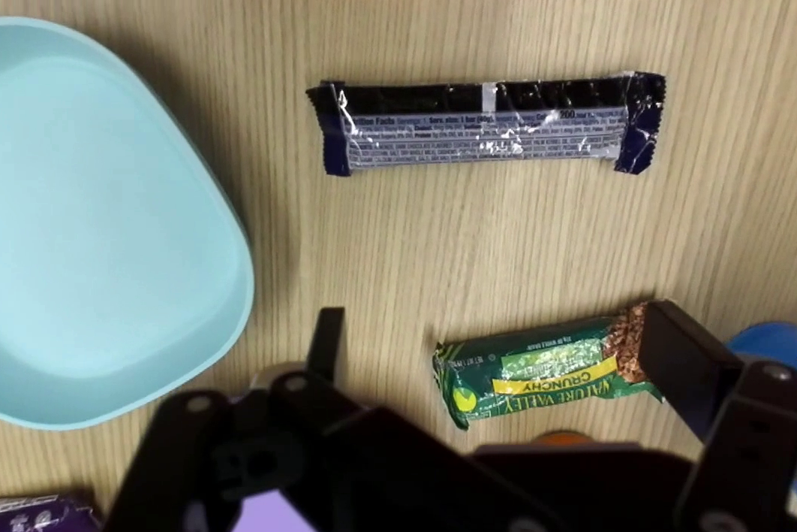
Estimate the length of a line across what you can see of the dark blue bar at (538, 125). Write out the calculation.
Physical span: about 15.9 cm
Opposite edges: (322, 132), (660, 122)
Span in pixels = sqrt((660 - 322)^2 + (132 - 122)^2) = 338 px
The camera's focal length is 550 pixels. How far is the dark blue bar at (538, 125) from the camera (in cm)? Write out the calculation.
Depth = focal length * physical span / span in pixels = 550 * 15.9 / 338 = 25.9 cm
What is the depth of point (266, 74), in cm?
26.4
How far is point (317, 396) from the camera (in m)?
0.108
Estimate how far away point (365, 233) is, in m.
0.291
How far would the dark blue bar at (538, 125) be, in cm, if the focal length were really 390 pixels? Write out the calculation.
Depth = focal length * physical span / span in pixels = 390 * 15.9 / 338 = 18.3 cm
